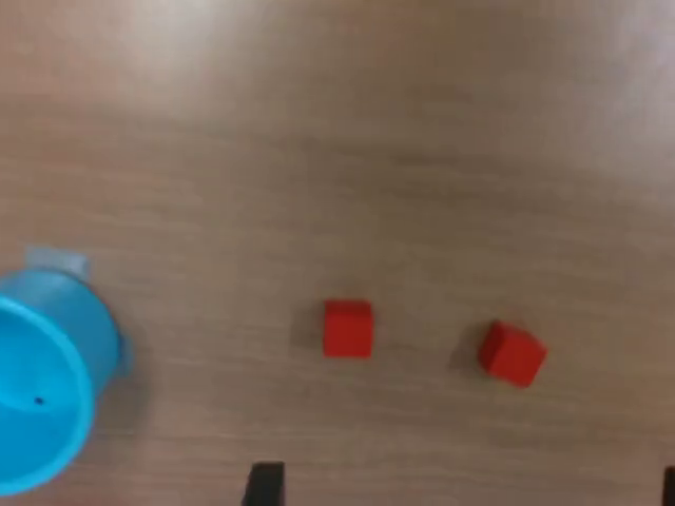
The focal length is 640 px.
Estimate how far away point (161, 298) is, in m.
0.361
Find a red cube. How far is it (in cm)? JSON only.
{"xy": [512, 355], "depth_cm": 35.1}
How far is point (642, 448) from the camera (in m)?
0.396
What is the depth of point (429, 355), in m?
0.377
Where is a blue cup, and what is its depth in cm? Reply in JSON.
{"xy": [59, 336], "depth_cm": 28.5}
